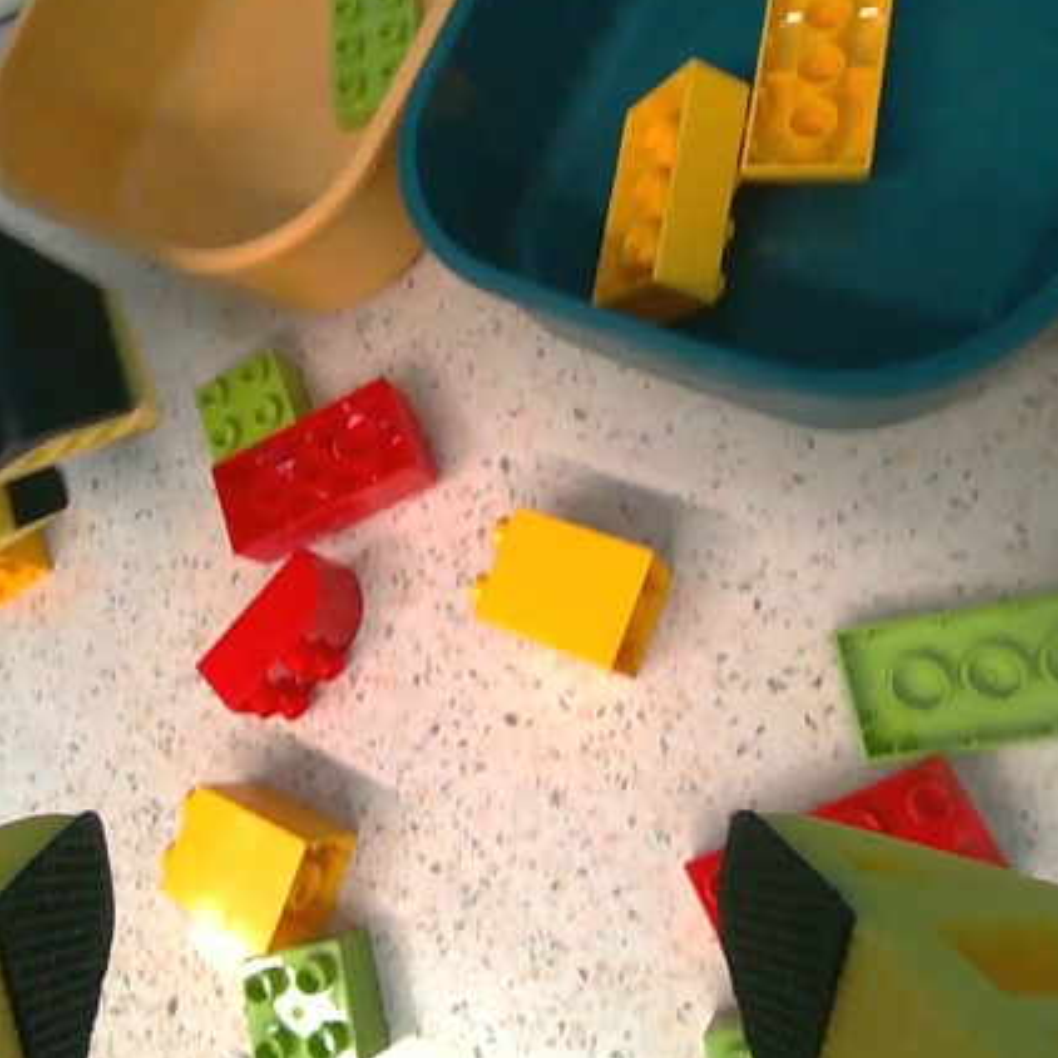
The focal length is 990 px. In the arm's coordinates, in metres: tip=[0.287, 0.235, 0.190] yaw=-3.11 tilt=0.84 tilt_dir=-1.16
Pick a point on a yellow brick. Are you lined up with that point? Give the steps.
Yellow brick: pixel (572, 592)
Going straight down, the gripper lands at: (683, 826)
Gap right in the picture ≈ -0.017 m
Gap up in the picture ≈ 0.057 m
Picture right, in the arm's axes = (cos(yaw), sin(yaw)) = (cos(-3.11), sin(-3.11)) = (-1.000, -0.032)
Picture up, in the arm's axes = (-sin(yaw), cos(yaw)) = (0.032, -1.000)
Move = gap right × picture right + gap up × picture up = -0.017 × (-1.000, -0.032) + 0.057 × (0.032, -1.000) = (0.019, -0.056) m
New position = tip + move = (0.287, 0.235) + (0.019, -0.056) = (0.306, 0.179) m
Length of the move = √(0.019² + (-0.056)²) = 0.059 m
Lined up (within 0.02 m)? 0.059 ≥ 0.02, so no
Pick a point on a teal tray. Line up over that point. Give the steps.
Teal tray: pixel (999, 189)
Going straight down, the gripper lands at: (683, 826)
Gap right in the picture ≈ 0.096 m
Gap up in the picture ≈ 0.157 m
Picture right, in the arm's axes = (cos(yaw), sin(yaw)) = (cos(-3.11), sin(-3.11)) = (-1.000, -0.032)
Picture up, in the arm's axes = (-sin(yaw), cos(yaw)) = (0.032, -1.000)
Move = gap right × picture right + gap up × picture up = 0.096 × (-1.000, -0.032) + 0.157 × (0.032, -1.000) = (-0.091, -0.160) m
New position = tip + move = (0.287, 0.235) + (-0.091, -0.160) = (0.196, 0.075) m
Length of the move = √((-0.091)² + (-0.160)²) = 0.184 m
Lined up to begin with (within 0.02 m)? 0.184 ≥ 0.02, so no
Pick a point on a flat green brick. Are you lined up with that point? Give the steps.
Flat green brick: pixel (1006, 670)
Going straight down, the gripper lands at: (683, 826)
Gap right in the picture ≈ 0.076 m
Gap up in the picture ≈ 0.034 m
Picture right, in the arm's axes = (cos(yaw), sin(yaw)) = (cos(-3.11), sin(-3.11)) = (-1.000, -0.032)
Picture up, in the arm's axes = (-sin(yaw), cos(yaw)) = (0.032, -1.000)
Move = gap right × picture right + gap up × picture up = 0.076 × (-1.000, -0.032) + 0.034 × (0.032, -1.000) = (-0.075, -0.036) m
New position = tip + move = (0.287, 0.235) + (-0.075, -0.036) = (0.212, 0.199) m
Length of the move = √((-0.075)² + (-0.036)²) = 0.083 m
Lined up (within 0.02 m)? 0.083 ≥ 0.02, so no
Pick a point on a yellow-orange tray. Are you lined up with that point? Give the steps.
Yellow-orange tray: pixel (196, 114)
Going straight down, the gripper lands at: (683, 826)
Gap right in the picture ≈ -0.157 m
Gap up in the picture ≈ 0.261 m
Picture right, in the arm's axes = (cos(yaw), sin(yaw)) = (cos(-3.11), sin(-3.11)) = (-1.000, -0.032)
Picture up, in the arm's axes = (-sin(yaw), cos(yaw)) = (0.032, -1.000)
Move = gap right × picture right + gap up × picture up = -0.157 × (-1.000, -0.032) + 0.261 × (0.032, -1.000) = (0.165, -0.256) m
New position = tip + move = (0.287, 0.235) + (0.165, -0.256) = (0.452, -0.021) m
Length of the move = √(0.165² + (-0.256)²) = 0.305 m
Lined up (within 0.02 m)? 0.305 ≥ 0.02, so no
